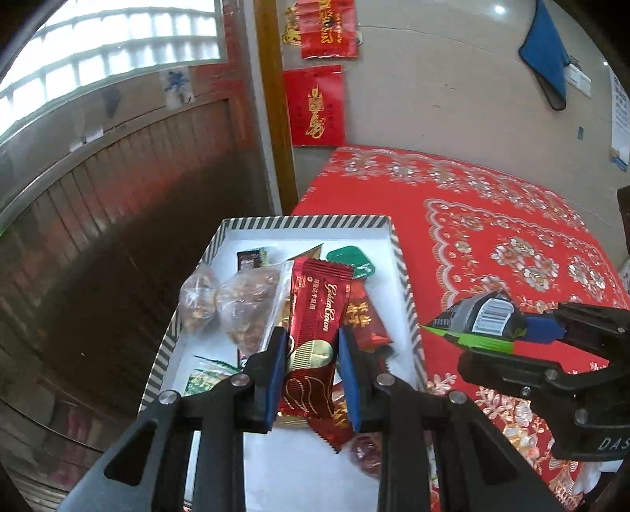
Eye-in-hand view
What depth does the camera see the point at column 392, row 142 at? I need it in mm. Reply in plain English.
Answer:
From where the picture was taken, the point at column 392, row 142 is about 613 mm away.
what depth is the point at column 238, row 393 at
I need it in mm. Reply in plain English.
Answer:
The distance from the camera to the point at column 238, row 393 is 71 mm.
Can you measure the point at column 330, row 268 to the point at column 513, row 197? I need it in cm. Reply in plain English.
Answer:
As the crow flies, the point at column 330, row 268 to the point at column 513, row 197 is 59.5 cm.
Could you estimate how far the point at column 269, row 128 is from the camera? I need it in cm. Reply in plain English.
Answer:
The point at column 269, row 128 lies at roughly 59.4 cm from the camera.
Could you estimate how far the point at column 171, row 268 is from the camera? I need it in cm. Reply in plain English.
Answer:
The distance from the camera to the point at column 171, row 268 is 40.1 cm.
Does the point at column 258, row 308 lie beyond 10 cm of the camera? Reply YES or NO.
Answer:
YES
